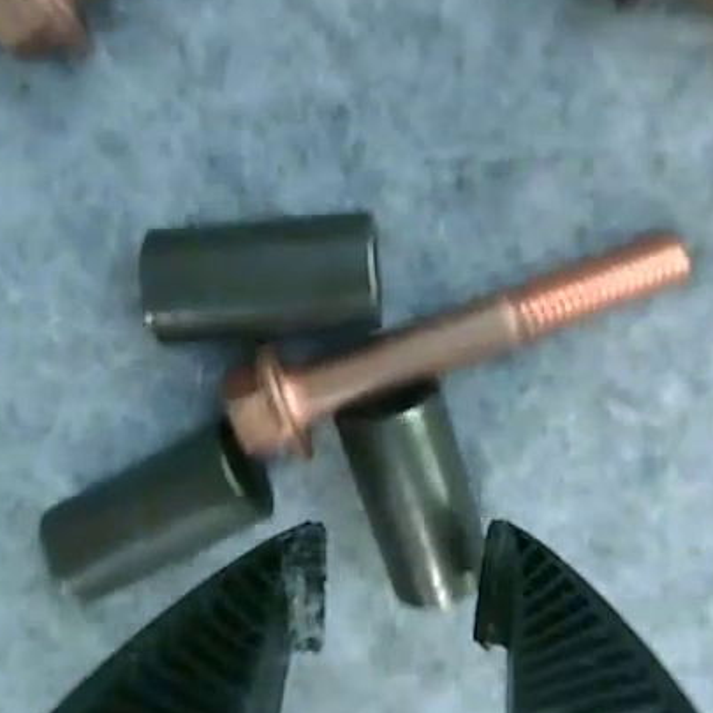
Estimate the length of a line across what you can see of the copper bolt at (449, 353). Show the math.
Actual size ≈ 6.7 cm
Opposite edges: (230, 418), (644, 297)
Size in the image = √((644 − 230)² + (418 − 297)²) = 431 px
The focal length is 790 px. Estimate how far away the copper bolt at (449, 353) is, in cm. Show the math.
Depth = focal length × actual size / size in the image = 790 × 6.7 / 431 = 12.3 cm
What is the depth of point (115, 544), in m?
0.127
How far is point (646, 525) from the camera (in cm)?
14.0
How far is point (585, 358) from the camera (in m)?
0.132
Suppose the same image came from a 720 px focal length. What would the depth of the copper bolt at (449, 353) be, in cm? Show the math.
Depth = focal length × actual size / size in the image = 720 × 6.7 / 431 = 11.2 cm
